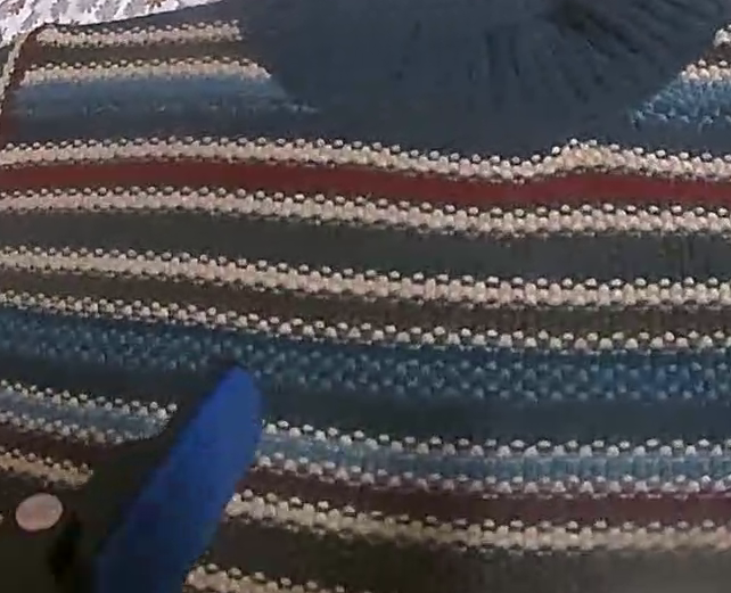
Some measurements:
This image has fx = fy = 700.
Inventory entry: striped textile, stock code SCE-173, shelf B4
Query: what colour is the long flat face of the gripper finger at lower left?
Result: Bright blue
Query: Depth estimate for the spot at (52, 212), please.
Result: 25.2 cm
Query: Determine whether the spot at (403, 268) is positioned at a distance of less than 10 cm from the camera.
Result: no
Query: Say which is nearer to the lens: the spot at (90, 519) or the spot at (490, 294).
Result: the spot at (90, 519)
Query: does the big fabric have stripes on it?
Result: Yes, it's striped across its whole visible surface.
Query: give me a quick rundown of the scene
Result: A multicoloured striped textile with bumpy cream rows fills most of the view. A dark, ribbed-looking fabric item sits at the top, and a bit of white patterned material shows in the top left corner. Part of the gripper reaches in from the lower left.
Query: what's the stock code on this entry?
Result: SCE-173
